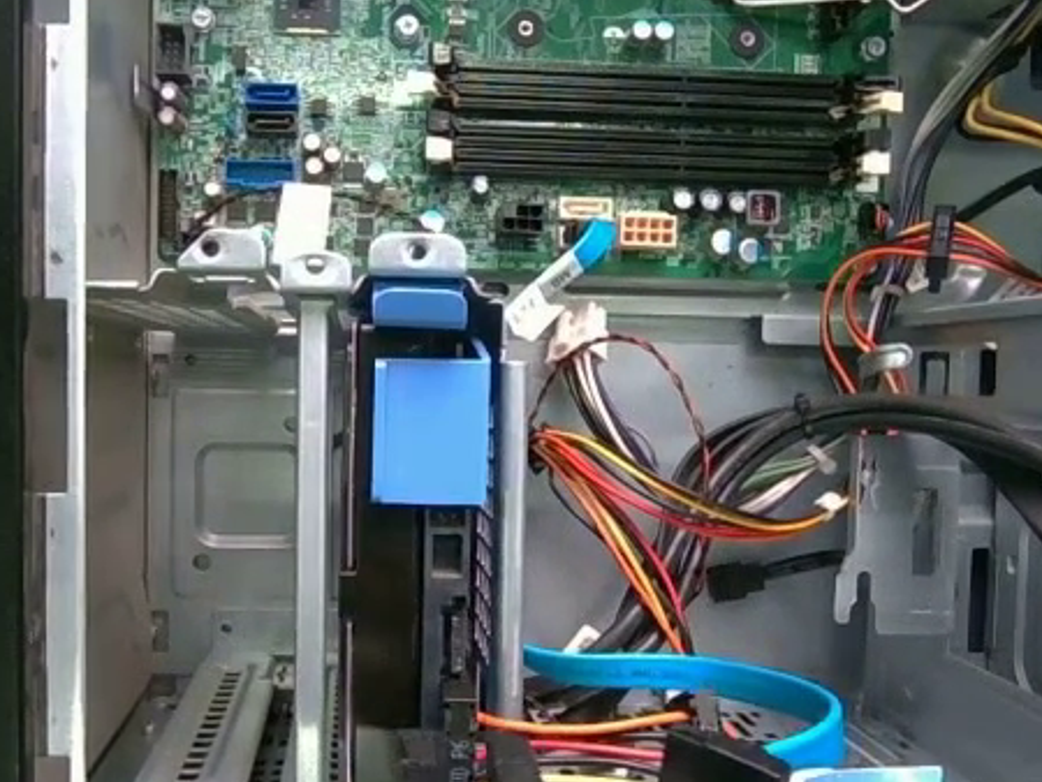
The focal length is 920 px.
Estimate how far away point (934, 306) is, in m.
0.277
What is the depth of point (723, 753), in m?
0.123
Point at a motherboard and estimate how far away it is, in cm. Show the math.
Location: (496, 47)
Endpoints: (155, 56), (887, 69)
Apparent size = √((887 - 155)² + (69 - 56)²) = 732 px
Real size ≈ 24.2 cm
Distance from the camera = focal length × real size / apparent size = 920 × 24.2 / 732 = 30.4 cm
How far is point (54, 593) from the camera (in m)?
0.151
